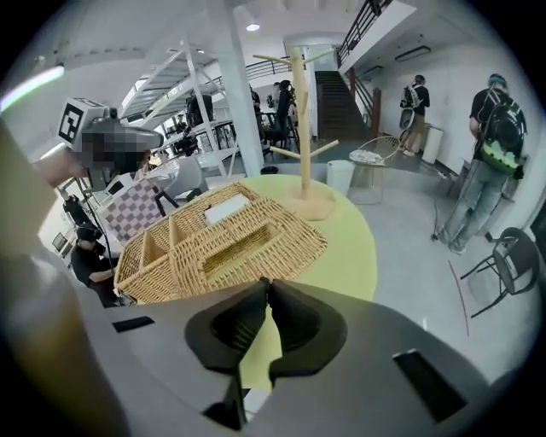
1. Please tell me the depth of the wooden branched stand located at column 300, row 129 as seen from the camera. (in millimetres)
225 mm
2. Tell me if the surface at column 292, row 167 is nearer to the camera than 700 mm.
No
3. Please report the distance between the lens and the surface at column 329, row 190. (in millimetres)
349 mm
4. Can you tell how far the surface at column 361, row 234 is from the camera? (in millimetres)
237 mm
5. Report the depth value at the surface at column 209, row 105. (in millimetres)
968 mm
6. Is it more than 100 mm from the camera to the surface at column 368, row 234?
Yes
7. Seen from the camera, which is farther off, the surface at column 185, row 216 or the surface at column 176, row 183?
The surface at column 176, row 183
